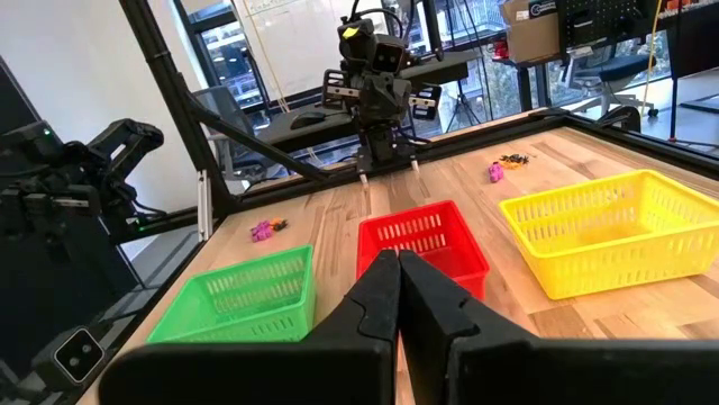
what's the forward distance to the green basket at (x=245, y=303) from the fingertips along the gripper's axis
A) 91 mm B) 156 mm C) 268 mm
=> C
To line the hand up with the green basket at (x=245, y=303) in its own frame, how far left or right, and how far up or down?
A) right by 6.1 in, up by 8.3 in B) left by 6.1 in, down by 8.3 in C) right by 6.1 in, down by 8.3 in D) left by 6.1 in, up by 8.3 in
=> B
